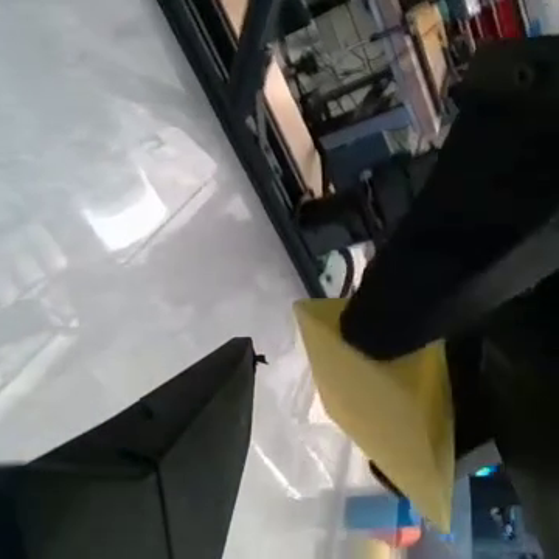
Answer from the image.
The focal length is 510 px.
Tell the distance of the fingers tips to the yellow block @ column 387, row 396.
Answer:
0.014 meters
